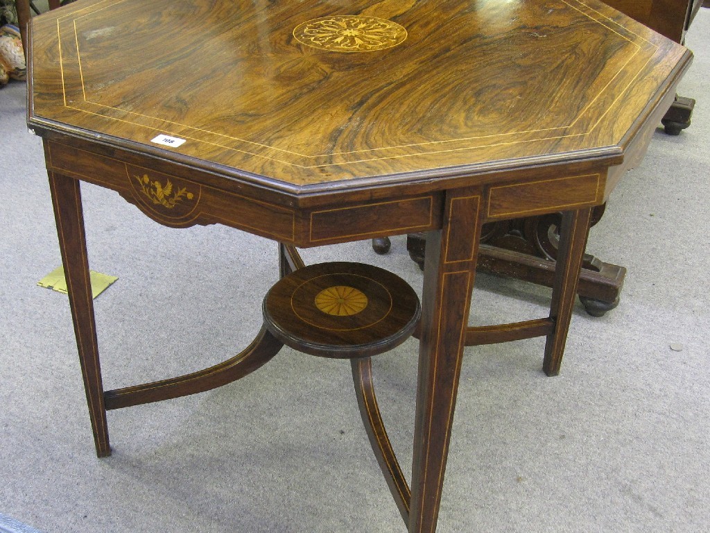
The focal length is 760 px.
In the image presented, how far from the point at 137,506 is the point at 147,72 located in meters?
0.86

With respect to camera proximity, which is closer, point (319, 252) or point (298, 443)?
point (298, 443)

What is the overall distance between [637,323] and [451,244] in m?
1.21

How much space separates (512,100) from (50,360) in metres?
1.33

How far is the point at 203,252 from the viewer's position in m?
2.35

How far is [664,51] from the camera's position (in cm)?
139

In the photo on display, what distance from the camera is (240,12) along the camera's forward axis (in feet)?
5.18

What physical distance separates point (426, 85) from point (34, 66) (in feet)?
2.24

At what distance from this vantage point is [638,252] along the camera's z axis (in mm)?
2379

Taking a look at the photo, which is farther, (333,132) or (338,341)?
(338,341)

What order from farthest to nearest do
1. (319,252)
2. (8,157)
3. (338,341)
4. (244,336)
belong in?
(8,157), (319,252), (244,336), (338,341)

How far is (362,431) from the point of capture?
173 cm

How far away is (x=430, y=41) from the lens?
1.45 m

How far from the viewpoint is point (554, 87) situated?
1.23 metres

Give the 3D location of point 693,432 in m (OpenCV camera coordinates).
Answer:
(0.77, 0.38, 1.73)

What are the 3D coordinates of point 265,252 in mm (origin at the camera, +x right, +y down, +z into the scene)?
(-279, -42, 2350)

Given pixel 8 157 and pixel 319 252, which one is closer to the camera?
pixel 319 252

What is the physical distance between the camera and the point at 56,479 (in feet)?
5.21

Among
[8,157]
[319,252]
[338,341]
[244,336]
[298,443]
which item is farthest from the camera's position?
[8,157]

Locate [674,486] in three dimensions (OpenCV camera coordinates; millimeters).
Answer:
(675, 463, 1598)

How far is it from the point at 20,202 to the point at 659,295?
6.77ft

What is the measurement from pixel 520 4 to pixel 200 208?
0.94 metres

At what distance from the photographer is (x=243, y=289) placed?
2.19m
